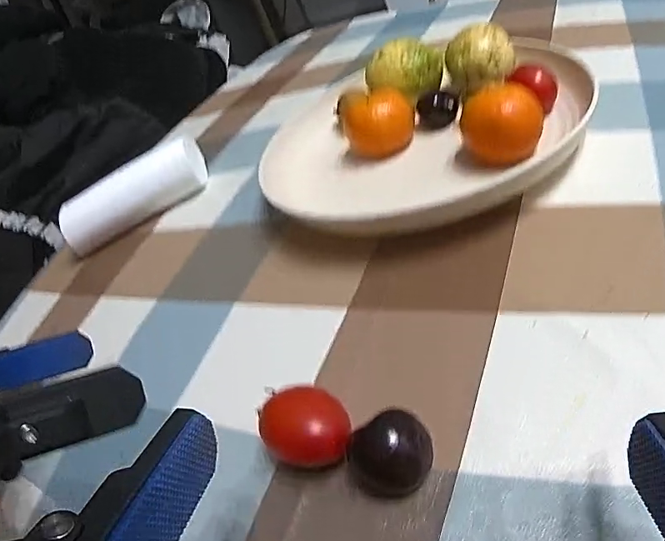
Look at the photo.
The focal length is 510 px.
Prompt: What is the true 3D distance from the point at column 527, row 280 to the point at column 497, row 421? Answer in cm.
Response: 6.3 cm

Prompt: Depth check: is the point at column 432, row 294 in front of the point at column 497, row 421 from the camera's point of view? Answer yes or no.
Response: No

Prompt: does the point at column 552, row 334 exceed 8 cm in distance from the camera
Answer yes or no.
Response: Yes

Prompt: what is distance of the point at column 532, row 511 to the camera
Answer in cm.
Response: 12.5 cm

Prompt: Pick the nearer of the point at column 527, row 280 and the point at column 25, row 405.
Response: The point at column 25, row 405

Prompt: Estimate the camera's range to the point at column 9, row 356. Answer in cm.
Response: 20.4 cm

